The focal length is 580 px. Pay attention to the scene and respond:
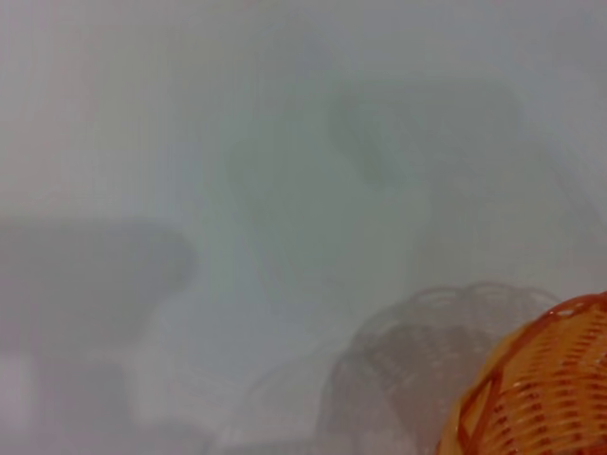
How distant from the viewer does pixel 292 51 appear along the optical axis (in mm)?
293

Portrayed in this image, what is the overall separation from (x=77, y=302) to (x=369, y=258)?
0.129m

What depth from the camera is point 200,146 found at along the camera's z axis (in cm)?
26.2

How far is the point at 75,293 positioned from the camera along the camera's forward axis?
22.7cm

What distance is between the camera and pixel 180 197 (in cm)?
25.2

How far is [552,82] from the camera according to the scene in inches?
13.42

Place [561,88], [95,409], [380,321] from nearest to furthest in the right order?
[95,409], [380,321], [561,88]

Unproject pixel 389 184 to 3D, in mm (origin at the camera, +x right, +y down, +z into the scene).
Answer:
(46, -23, 286)

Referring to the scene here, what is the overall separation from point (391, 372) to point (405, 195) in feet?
0.283

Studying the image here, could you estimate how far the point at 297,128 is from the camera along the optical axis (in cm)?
28.1

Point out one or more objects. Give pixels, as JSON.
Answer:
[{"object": "basket", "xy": [551, 389]}]

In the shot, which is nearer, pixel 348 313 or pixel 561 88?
pixel 348 313

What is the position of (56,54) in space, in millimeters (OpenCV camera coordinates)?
(-104, -76, 253)

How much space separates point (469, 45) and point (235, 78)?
140 mm

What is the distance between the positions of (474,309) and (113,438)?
17.2 cm

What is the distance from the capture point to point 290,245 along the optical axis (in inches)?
10.31

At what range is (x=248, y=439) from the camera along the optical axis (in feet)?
0.759
